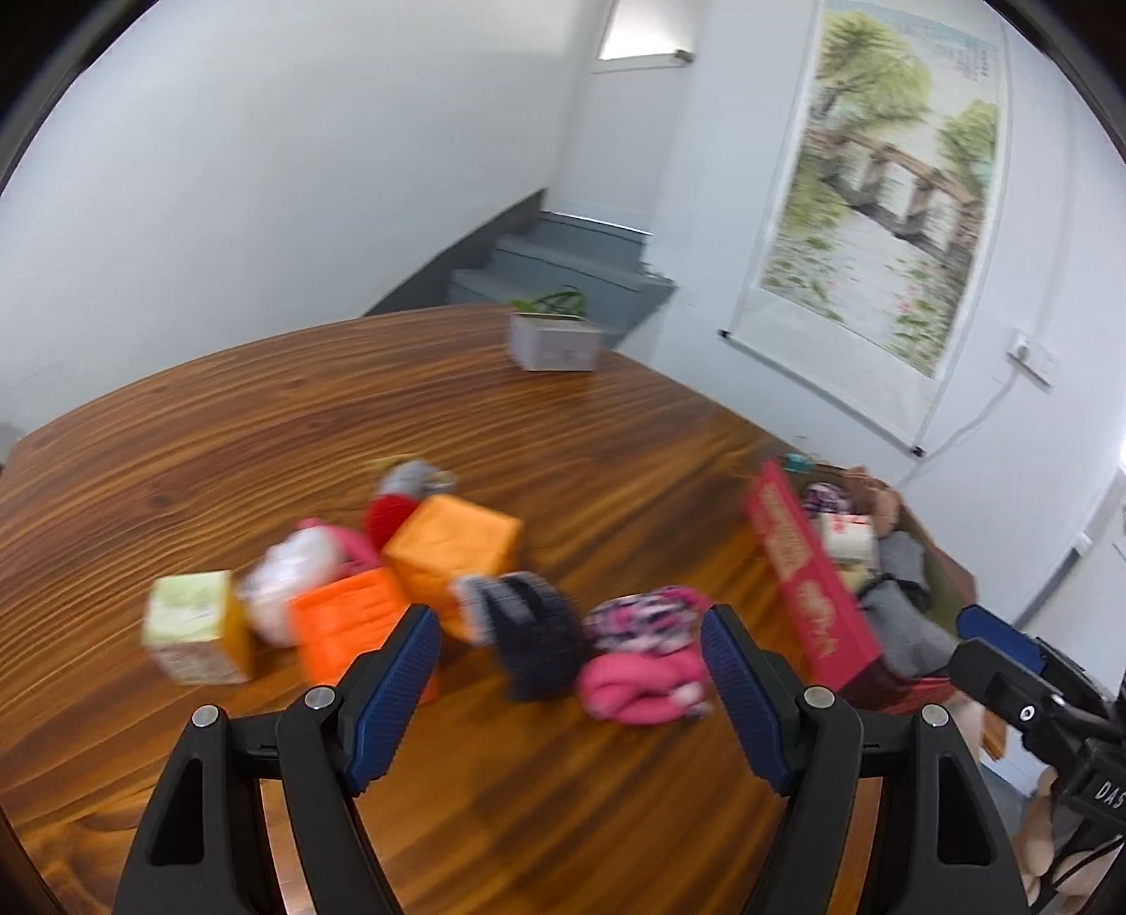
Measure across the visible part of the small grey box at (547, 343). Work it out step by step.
Actual size ≈ 12.5 cm
Opposite edges: (509, 339), (599, 349)
Size in pixels = √((599 - 509)² + (349 - 339)²) = 91 px
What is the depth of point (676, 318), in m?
1.528
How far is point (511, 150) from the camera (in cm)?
154.7
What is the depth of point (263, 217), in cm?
105.3
